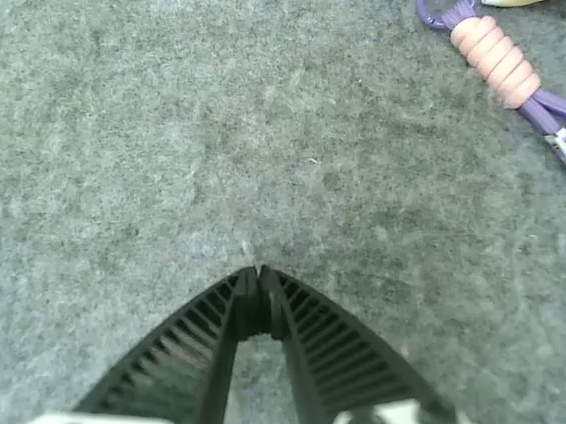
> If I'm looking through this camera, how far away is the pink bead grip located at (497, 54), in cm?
17.1
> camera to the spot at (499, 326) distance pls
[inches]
6.1
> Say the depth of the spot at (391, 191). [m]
0.166
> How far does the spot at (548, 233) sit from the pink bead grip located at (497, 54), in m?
0.070
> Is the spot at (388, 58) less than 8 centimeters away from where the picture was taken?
no
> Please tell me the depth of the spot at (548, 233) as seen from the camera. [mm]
163
